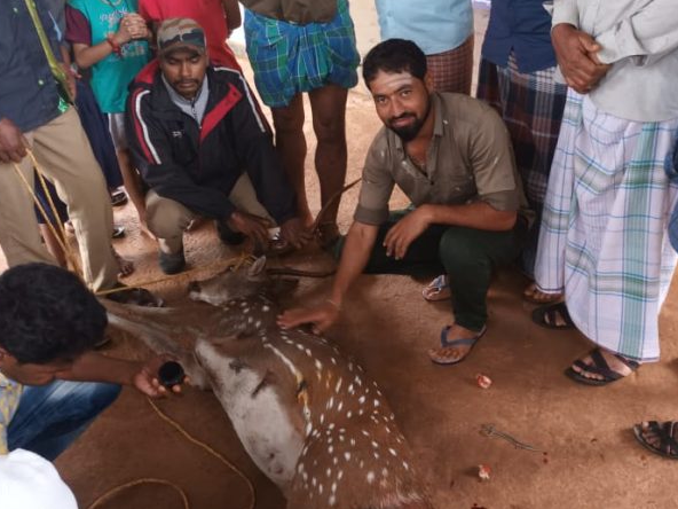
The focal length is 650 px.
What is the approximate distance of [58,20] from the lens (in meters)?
3.64

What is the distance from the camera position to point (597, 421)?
9.34 ft

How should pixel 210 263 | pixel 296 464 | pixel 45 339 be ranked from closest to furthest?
pixel 45 339 < pixel 296 464 < pixel 210 263

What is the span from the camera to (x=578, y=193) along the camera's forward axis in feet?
9.22

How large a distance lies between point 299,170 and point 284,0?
109cm

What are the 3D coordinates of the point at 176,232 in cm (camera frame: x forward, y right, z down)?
(391, -97, -14)

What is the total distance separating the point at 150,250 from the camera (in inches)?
170

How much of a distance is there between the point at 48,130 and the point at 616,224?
270cm

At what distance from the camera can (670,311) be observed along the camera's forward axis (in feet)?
11.1

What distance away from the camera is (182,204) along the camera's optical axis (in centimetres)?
377

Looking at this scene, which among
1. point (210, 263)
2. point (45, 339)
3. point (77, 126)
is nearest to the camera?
point (45, 339)

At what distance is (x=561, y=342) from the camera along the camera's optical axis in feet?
10.7

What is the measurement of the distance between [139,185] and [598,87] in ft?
9.66

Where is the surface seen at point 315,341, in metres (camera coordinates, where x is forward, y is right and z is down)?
(2.67, -0.09, 0.35)

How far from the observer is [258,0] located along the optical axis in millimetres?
3511

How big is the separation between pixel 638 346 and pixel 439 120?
1.31 metres

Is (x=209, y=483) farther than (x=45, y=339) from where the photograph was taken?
Yes

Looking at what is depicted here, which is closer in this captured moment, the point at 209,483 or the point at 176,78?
the point at 209,483

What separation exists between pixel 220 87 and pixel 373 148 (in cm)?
105

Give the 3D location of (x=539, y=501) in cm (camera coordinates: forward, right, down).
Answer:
(254, 76, 94)

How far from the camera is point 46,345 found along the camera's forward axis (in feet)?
5.97

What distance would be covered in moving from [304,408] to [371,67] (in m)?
1.43

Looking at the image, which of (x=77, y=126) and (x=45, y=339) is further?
(x=77, y=126)
